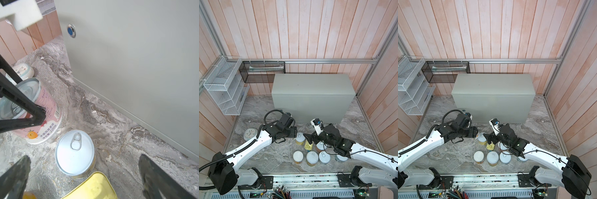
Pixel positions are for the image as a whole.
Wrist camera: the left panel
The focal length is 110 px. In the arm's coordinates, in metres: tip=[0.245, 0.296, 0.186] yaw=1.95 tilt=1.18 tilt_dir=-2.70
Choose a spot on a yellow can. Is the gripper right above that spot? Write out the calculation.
Yellow can: at (75, 153)
Going straight down, the gripper lands at: (93, 179)
Gap right in the picture ≈ -0.031 m
Gap up in the picture ≈ 0.037 m
Picture right, in the arm's axes = (cos(yaw), sin(yaw)) = (cos(1.95), sin(1.95)) = (-0.370, 0.929)
Picture up, in the arm's axes = (-sin(yaw), cos(yaw)) = (-0.929, -0.370)
Move = gap right × picture right + gap up × picture up = -0.031 × (-0.370, 0.929) + 0.037 × (-0.929, -0.370) = (-0.023, -0.042) m
Goal = tip + move = (0.245, 0.296) + (-0.023, -0.042) = (0.222, 0.254) m
Length of the move = √((-0.023)² + (-0.042)²) = 0.048 m
Lined up (within 0.02 m)? 0.048 ≥ 0.02, so no
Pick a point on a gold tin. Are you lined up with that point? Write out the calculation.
Gold tin: at (92, 188)
Going straight down, the gripper lands at: (93, 179)
Gap right in the picture ≈ -0.003 m
Gap up in the picture ≈ -0.011 m
Picture right, in the arm's axes = (cos(yaw), sin(yaw)) = (cos(1.95), sin(1.95)) = (-0.370, 0.929)
Picture up, in the arm's axes = (-sin(yaw), cos(yaw)) = (-0.929, -0.370)
Move = gap right × picture right + gap up × picture up = -0.003 × (-0.370, 0.929) + (-0.011) × (-0.929, -0.370) = (0.011, 0.001) m
Goal = tip + move = (0.245, 0.296) + (0.011, 0.001) = (0.256, 0.297) m
Length of the move = √(0.011² + 0.001²) = 0.011 m
Lined up (within 0.02 m)? 0.011 < 0.02, so yes
